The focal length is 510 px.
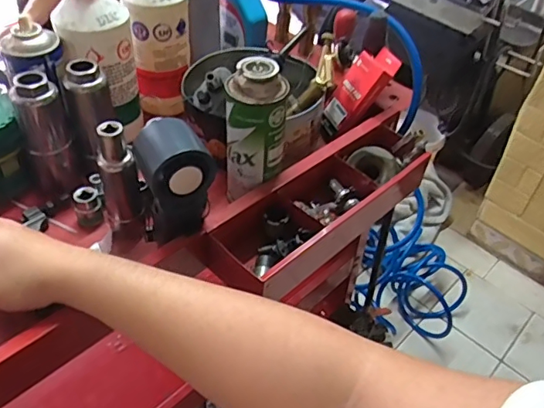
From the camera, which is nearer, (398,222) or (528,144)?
(528,144)

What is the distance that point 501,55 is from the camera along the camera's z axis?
1425 mm

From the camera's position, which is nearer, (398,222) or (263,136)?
(263,136)

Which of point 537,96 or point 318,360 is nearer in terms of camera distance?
point 318,360

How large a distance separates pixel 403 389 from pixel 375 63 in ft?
1.61

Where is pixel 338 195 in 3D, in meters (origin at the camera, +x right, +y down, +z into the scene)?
(0.082, -0.011, 0.620)

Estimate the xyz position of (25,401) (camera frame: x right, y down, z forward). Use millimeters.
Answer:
(-355, 284, 741)

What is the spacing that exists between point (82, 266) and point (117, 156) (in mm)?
139

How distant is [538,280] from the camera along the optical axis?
1496 mm

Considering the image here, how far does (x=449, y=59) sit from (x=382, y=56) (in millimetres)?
775

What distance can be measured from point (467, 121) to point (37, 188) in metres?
1.27

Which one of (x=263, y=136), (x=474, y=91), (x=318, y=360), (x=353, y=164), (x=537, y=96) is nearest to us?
(x=318, y=360)

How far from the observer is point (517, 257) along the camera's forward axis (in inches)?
59.31

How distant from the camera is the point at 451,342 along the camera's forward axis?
1292 mm

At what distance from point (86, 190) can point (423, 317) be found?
102.6 cm

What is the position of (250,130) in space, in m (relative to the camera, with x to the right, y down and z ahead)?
(-0.022, -0.078, 0.538)

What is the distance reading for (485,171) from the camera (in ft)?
5.30

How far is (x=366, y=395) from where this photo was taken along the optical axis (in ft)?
1.05

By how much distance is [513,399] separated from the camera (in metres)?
0.27

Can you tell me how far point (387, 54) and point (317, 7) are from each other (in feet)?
0.48

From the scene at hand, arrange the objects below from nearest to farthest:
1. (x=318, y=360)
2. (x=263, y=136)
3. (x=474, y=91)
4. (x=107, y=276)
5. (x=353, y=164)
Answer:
(x=318, y=360) → (x=107, y=276) → (x=263, y=136) → (x=353, y=164) → (x=474, y=91)

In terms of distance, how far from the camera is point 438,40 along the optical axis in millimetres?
1355

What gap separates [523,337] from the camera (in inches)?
52.97
